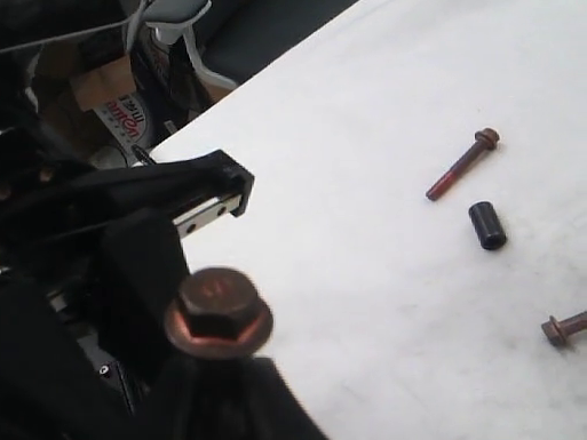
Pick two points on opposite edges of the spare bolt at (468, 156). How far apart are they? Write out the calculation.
Actual size ≈ 7.5 cm
Edge pixels: (427, 198), (494, 131)
Size in the image = √((494 - 427)² + (198 - 131)²) = 95 px
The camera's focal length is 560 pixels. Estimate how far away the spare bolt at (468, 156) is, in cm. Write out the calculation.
Distance from the camera = focal length · actual size / size in the image = 560 · 7.5 / 95 = 44.2 cm
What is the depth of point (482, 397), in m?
0.349
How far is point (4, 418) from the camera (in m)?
0.139
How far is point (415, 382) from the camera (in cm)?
37.5
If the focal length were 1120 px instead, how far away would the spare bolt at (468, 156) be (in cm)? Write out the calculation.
Distance from the camera = focal length · actual size / size in the image = 1120 · 7.5 / 95 = 88.4 cm
